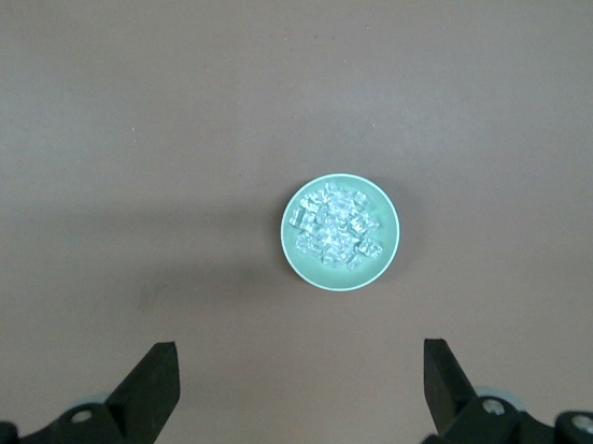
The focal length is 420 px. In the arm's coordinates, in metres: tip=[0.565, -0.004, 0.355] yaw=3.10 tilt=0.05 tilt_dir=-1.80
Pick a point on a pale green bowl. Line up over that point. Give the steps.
Pale green bowl: at (382, 258)
Going straight down, the gripper lands at: (314, 227)
Gap right in the image: about 0.080 m
Gap up in the image: about -0.036 m
Image right, in the arm's axes = (cos(yaw), sin(yaw)) = (cos(3.10), sin(3.10)) = (-0.999, 0.042)
Image up, in the arm's axes = (-sin(yaw), cos(yaw)) = (-0.042, -0.999)
Move = gap right * image right + gap up * image up = 0.080 * (-0.999, 0.042) + (-0.036) * (-0.042, -0.999) = (-0.078, 0.039) m
Goal = tip + move = (0.565, -0.004) + (-0.078, 0.039) = (0.487, 0.035) m
Distance to move = sqrt((-0.078)^2 + 0.039^2) = 0.087 m
Lined up before the move (within 0.02 m)? 0.087 >= 0.02, so no
